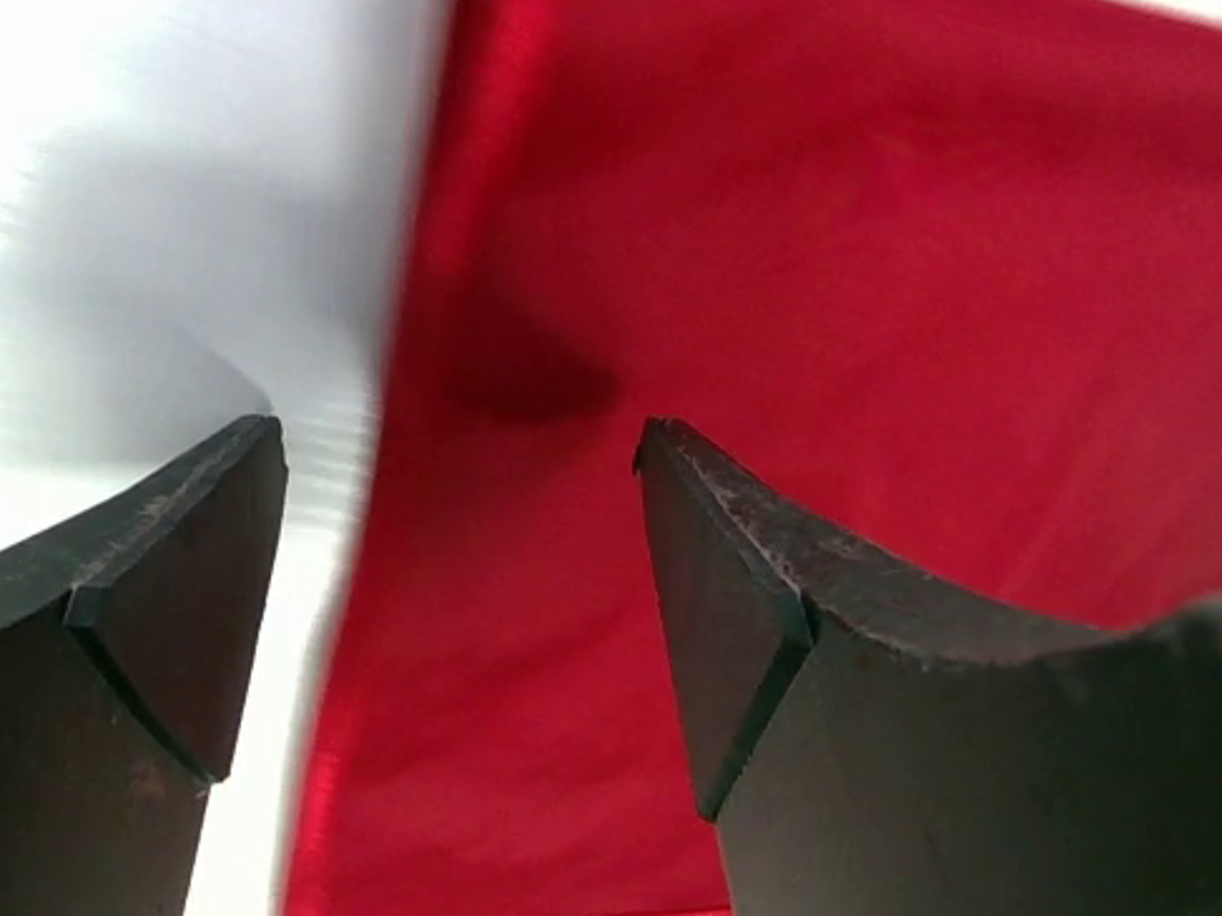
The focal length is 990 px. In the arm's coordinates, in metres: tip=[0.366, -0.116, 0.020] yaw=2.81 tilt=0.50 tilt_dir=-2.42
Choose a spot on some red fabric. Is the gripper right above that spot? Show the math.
Red fabric: at (934, 227)
Where the gripper would land: (460, 434)
Gap right in the picture ≈ 0.080 m
Gap up in the picture ≈ 0.023 m
Picture right, in the arm's axes = (cos(yaw), sin(yaw)) = (cos(2.81), sin(2.81)) = (-0.946, 0.326)
Picture up, in the arm's axes = (-sin(yaw), cos(yaw)) = (-0.326, -0.946)
Move = gap right · picture right + gap up · picture up = 0.080 · (-0.946, 0.326) + 0.023 · (-0.326, -0.946) = (-0.083, 0.004) m
New position = tip + move = (0.366, -0.116) + (-0.083, 0.004) = (0.283, -0.112) m
Length of the move = √((-0.083)² + 0.004²) = 0.083 m
Lined up (within 0.02 m)? 0.083 ≥ 0.02, so no
